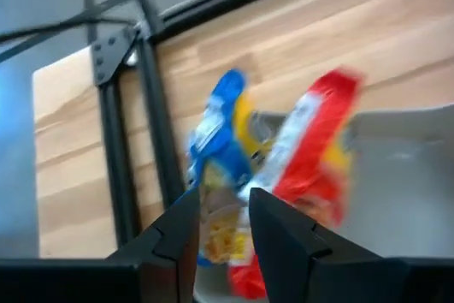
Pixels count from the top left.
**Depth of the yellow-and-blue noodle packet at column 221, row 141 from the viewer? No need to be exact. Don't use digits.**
sixteen centimetres

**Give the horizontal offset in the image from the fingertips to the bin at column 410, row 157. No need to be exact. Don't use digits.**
sixteen centimetres to the right

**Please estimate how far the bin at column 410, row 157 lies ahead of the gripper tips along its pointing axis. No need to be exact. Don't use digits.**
eleven centimetres

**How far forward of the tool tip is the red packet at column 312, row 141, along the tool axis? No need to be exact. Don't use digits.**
three centimetres

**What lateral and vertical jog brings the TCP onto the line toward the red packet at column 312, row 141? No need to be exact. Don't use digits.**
four centimetres to the right, one centimetre up

